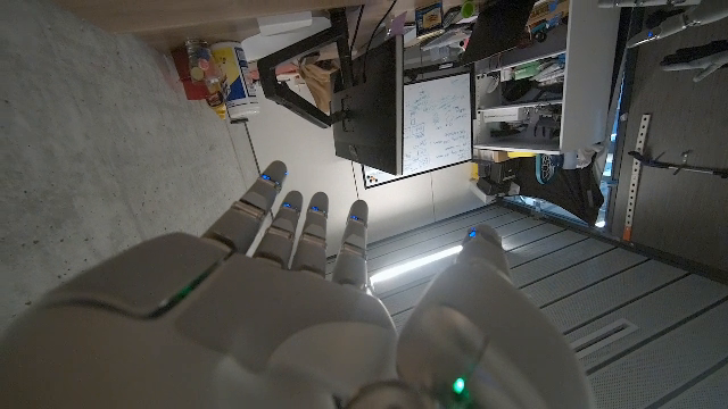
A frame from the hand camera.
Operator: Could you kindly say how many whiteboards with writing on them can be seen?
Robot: One whiteboard
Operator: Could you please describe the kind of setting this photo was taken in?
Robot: It looks like a cluttered indoor workspace or lab, seen at a tilted angle.
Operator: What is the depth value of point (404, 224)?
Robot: 2.89 m
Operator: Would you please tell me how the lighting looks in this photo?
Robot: The lighting is fairly dim overall, with a bright strip of light glowing beyond the fingers.
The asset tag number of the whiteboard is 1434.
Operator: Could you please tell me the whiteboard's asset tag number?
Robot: 1434
